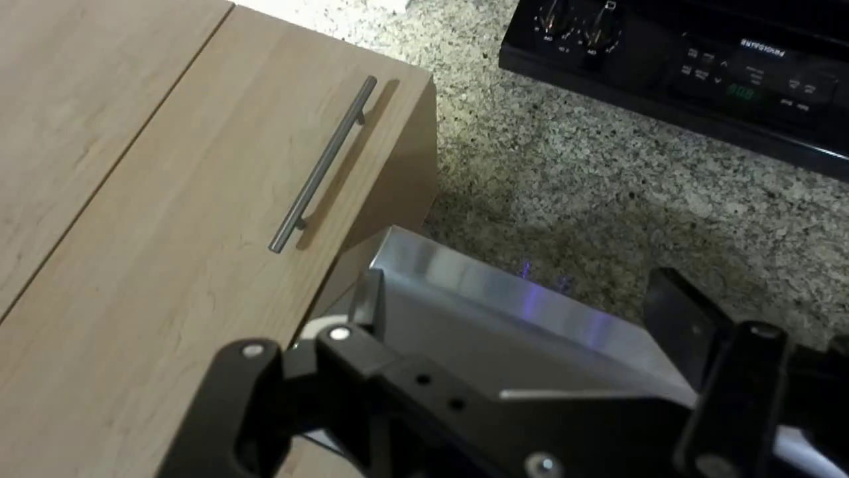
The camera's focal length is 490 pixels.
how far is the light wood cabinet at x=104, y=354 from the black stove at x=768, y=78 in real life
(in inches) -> 38.1
